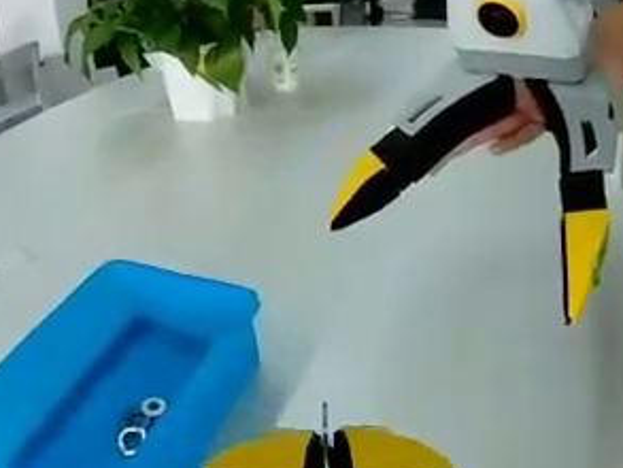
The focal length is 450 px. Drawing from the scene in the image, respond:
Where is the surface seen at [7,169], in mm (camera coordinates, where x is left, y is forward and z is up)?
(522, 637, 109)

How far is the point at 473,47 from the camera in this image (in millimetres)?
217

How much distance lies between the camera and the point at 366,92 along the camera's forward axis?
78.2 centimetres

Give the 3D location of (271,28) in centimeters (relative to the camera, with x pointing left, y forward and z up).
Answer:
(6.1, 60.8, 30.0)

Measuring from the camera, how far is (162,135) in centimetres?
67.0

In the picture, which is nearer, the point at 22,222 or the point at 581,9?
the point at 581,9

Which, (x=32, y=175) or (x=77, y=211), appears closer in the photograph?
(x=77, y=211)

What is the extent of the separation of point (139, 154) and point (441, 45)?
3.244ft

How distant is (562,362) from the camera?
0.797 feet

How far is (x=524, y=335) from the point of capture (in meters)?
0.268

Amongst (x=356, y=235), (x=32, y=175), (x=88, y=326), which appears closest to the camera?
(x=88, y=326)

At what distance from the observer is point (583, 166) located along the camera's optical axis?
0.613ft

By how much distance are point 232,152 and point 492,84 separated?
0.402 metres

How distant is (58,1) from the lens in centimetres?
232.9

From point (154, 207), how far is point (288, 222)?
0.156 meters

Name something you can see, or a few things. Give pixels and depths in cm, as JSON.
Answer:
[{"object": "container", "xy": [20, 441], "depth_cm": 20.7}]

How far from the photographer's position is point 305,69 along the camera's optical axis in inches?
38.99

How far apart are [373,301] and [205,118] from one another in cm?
50.5
